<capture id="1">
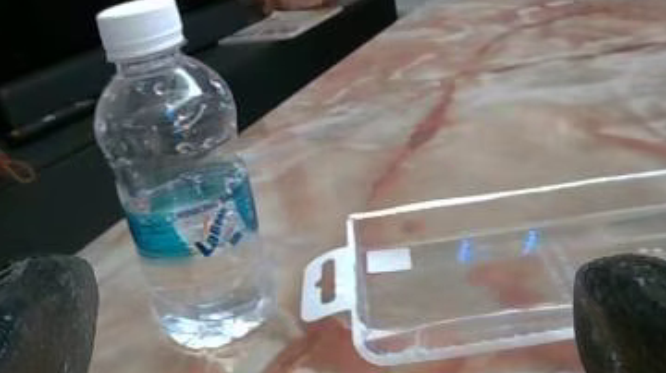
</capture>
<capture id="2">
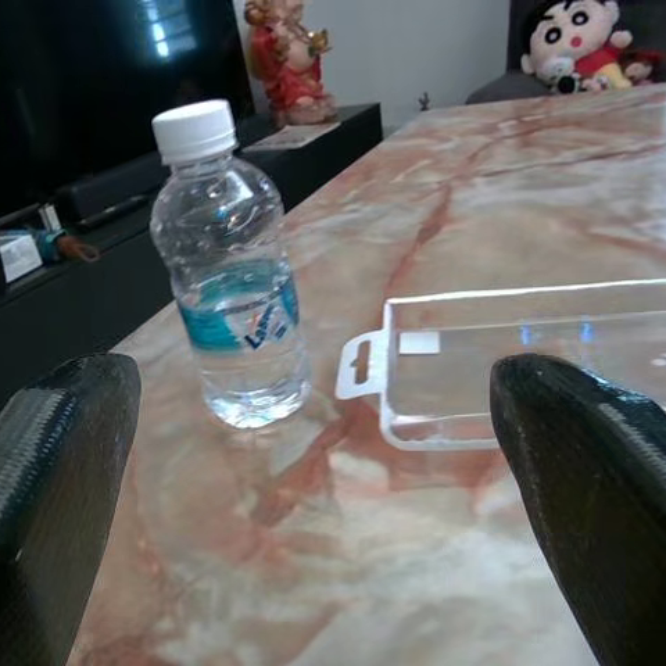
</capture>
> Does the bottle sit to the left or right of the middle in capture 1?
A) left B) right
A
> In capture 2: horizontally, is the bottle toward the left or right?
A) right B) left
B
